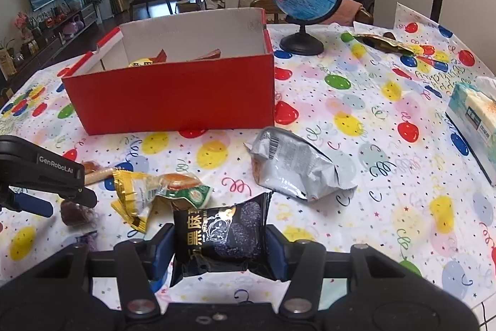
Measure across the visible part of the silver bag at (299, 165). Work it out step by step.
Actual span ≈ 5.8 cm
Edges: (286, 195), (310, 144)
Span in pixels = √((310 - 286)² + (195 - 144)²) = 56 px
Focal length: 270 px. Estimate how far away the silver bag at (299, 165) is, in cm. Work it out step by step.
Distance = focal length × actual span / span in pixels = 270 × 5.8 / 56 = 28.0 cm
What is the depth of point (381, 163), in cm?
28.1
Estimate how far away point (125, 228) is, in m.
0.261
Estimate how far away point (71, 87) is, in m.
0.305
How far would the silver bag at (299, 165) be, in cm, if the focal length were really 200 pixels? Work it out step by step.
Distance = focal length × actual span / span in pixels = 200 × 5.8 / 56 = 20.7 cm
